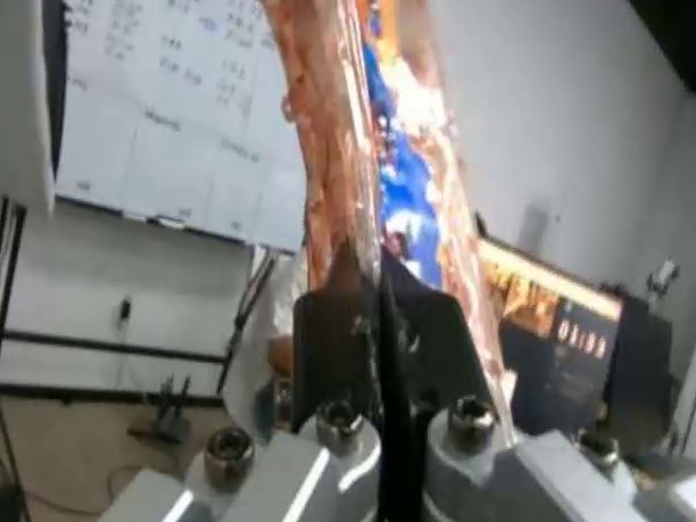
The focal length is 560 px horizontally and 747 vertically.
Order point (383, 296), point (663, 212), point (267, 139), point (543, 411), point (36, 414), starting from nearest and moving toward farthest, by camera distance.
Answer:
point (383, 296) < point (543, 411) < point (36, 414) < point (267, 139) < point (663, 212)

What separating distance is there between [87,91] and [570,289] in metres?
2.219

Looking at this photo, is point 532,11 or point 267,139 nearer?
point 267,139

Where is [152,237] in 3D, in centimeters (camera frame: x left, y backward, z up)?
(110.8, -308.8, 10.2)

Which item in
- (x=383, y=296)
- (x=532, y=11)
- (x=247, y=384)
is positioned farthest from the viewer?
(x=532, y=11)

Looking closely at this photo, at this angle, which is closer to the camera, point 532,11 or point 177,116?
point 177,116

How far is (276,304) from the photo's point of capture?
7.070 feet

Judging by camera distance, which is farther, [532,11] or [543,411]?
[532,11]

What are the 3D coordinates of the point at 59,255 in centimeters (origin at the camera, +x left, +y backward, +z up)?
(149.3, -278.1, 2.3)

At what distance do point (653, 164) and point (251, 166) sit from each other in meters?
4.759

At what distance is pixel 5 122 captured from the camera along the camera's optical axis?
1.369 meters

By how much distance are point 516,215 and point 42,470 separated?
12.891 feet

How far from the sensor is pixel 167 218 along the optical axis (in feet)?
9.686

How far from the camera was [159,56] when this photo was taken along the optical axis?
2.766 meters

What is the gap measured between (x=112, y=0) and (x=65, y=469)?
164.0 cm

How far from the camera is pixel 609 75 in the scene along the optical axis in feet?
17.374

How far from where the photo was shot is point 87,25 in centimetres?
252.1

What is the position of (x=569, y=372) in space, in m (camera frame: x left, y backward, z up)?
(-0.593, -1.522, -0.226)

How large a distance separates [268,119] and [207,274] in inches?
31.41

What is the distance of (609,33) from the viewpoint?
5160 mm

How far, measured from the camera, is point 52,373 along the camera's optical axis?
9.350ft

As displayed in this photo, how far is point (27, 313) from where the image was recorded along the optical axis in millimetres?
2739

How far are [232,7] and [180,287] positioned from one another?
4.048ft
